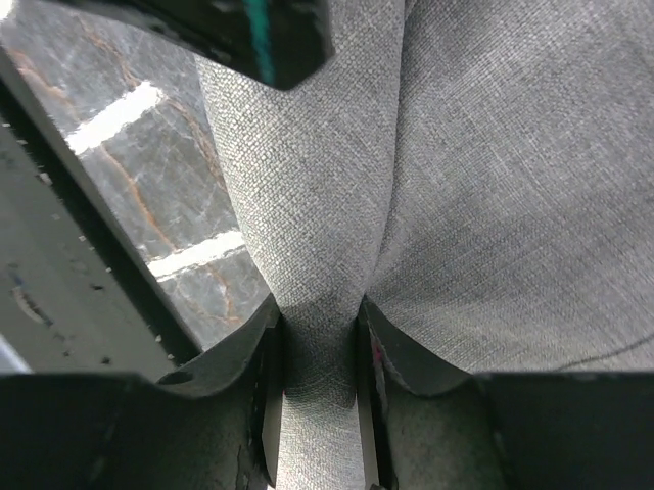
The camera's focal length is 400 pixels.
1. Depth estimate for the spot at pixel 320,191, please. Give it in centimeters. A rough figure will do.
10 cm.
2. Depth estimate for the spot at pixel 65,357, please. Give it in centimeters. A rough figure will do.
23 cm.
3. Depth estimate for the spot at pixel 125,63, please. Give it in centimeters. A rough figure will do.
14 cm.
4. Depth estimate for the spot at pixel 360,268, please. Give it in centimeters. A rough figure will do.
12 cm.
